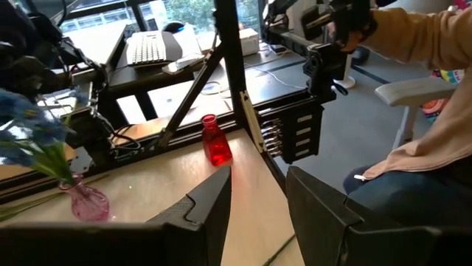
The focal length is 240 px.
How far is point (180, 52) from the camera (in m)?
0.976
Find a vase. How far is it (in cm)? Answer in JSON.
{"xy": [89, 200], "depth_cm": 47.9}
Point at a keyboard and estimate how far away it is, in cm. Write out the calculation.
Position in the image: (146, 44)
Endpoints: (126, 49), (165, 48)
Apparent size = √((165 - 126)² + (49 - 48)²) = 39 px
True size ≈ 16.9 cm
Distance = focal length · true size / apparent size = 240 · 16.9 / 39 = 104.0 cm
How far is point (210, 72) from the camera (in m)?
0.536
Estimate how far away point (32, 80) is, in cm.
34.9
